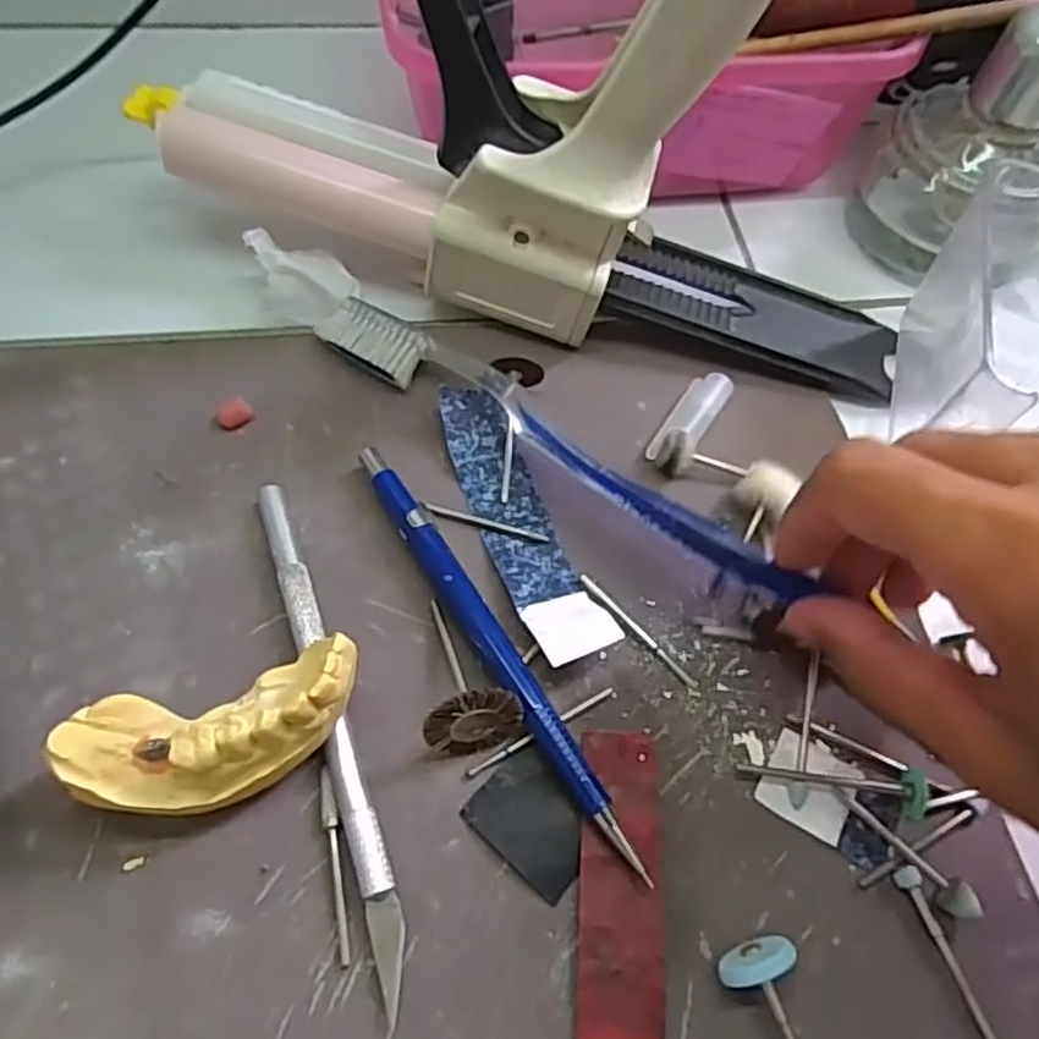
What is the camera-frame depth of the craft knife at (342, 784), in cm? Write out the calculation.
Edges: (270, 483), (398, 1002)
Physical size parallel to the image plane ≈ 13.7 cm
Size in the image = √((398 − 270)² + (1002 − 483)²) = 535 px
Focal length ≈ 780 px
Distance from the camera = focal length × physical size / size in the image = 780 × 13.7 / 535 = 20.0 cm
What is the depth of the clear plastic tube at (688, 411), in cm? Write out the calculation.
Edges: (715, 372), (651, 461)
Physical size parallel to the image plane ≈ 3.6 cm
Size in the image = √((715 − 651)² + (461 − 372)²) = 110 px
Distance from the camera = focal length × physical size / size in the image = 780 × 3.6 / 110 = 25.5 cm
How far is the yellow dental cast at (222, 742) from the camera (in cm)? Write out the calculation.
Edges: (50, 770), (354, 685)
Physical size parallel to the image plane ≈ 7.3 cm
Size in the image = √((354 − 50)² + (770 − 685)²) = 316 px
Distance from the camera = focal length × physical size / size in the image = 780 × 7.3 / 316 = 18.0 cm
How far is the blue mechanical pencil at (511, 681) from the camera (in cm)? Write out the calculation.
Edges: (363, 450), (652, 888)
Physical size parallel to the image plane ≈ 14.2 cm
Size in the image = √((652 − 363)² + (888 − 450)²) = 525 px
Distance from the camera = focal length × physical size / size in the image = 780 × 14.2 / 525 = 21.1 cm
